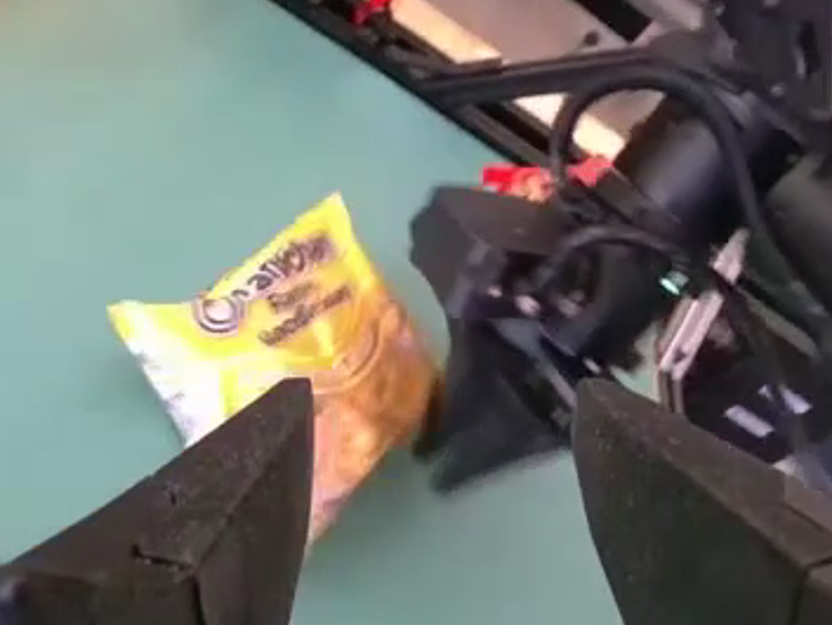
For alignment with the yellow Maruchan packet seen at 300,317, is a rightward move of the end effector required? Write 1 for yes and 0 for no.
0
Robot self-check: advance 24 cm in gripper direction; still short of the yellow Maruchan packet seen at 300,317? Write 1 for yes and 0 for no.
0
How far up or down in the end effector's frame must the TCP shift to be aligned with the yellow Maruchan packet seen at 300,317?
down by 6.0 cm
